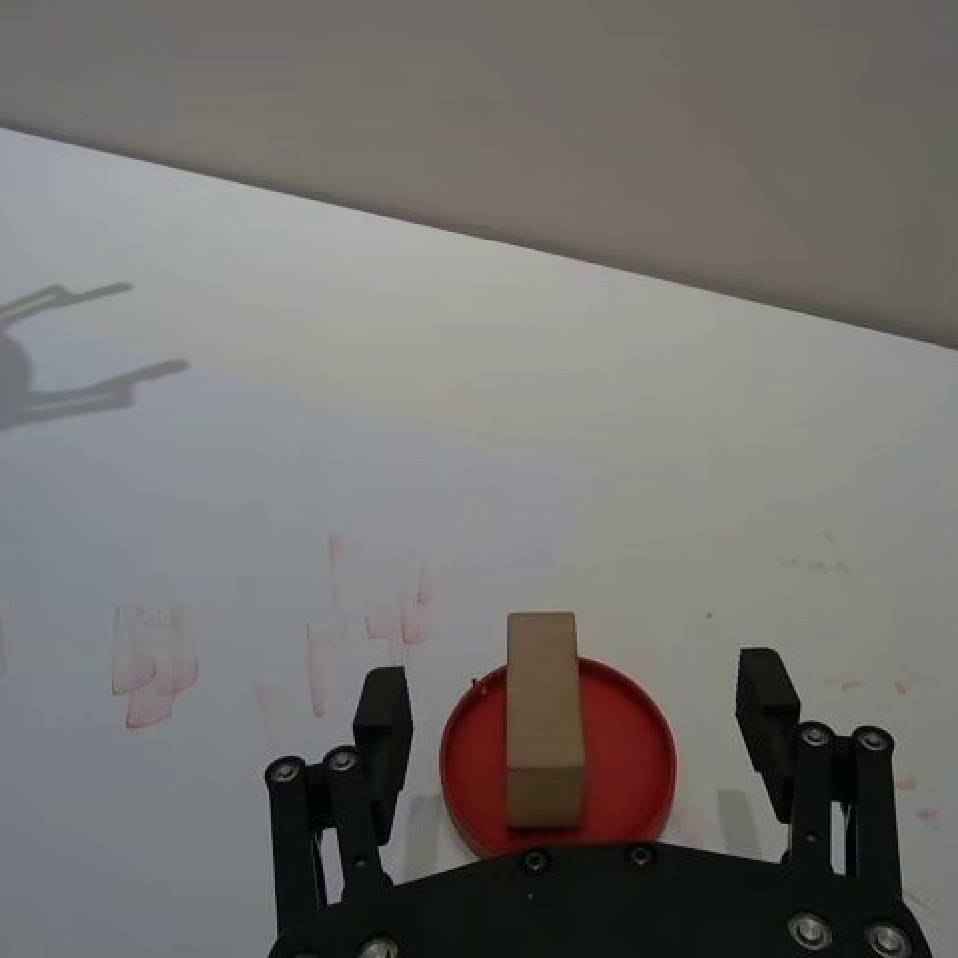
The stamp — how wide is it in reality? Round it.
about 0.02 metres
